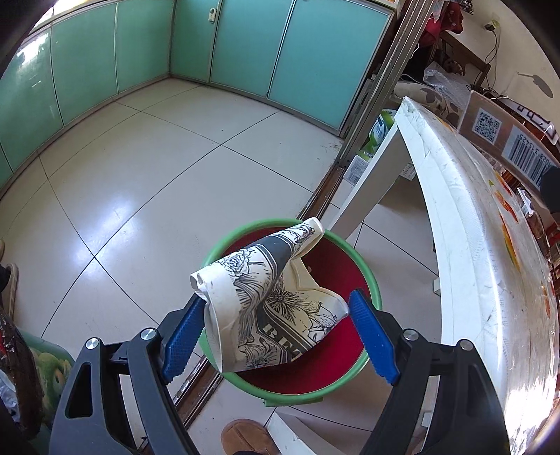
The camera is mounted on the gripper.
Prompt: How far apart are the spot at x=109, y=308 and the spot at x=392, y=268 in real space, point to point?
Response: 0.800 meters

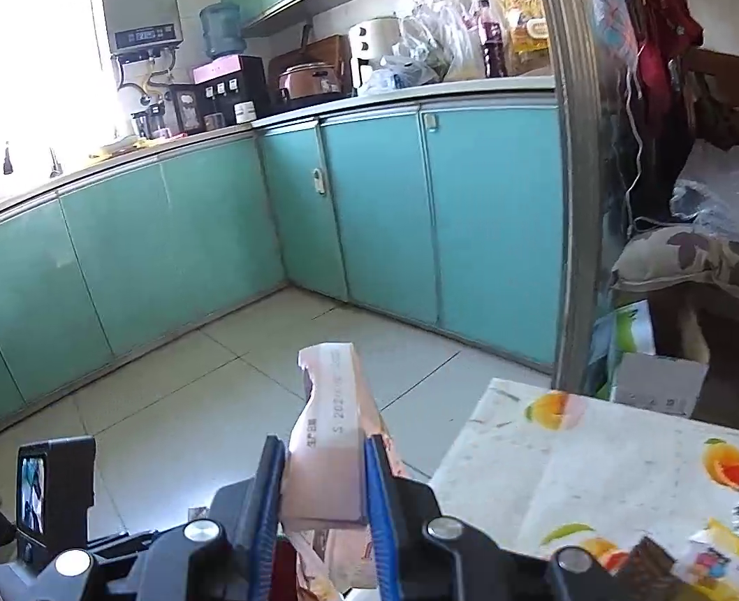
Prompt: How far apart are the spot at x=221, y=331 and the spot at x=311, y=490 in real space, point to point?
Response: 1.621 meters

